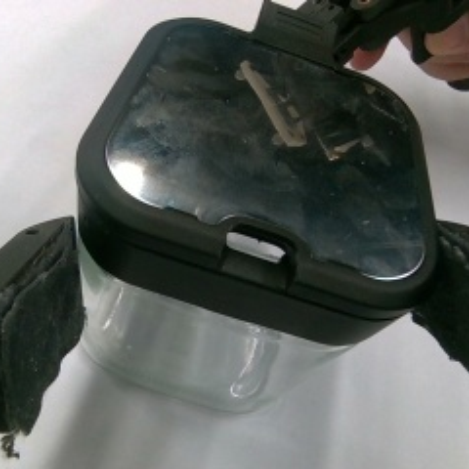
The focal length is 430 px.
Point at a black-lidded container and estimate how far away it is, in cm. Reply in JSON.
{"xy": [258, 219], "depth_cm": 8.0}
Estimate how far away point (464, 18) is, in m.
0.164
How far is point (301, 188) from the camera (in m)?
0.087
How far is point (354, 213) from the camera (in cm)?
8.6
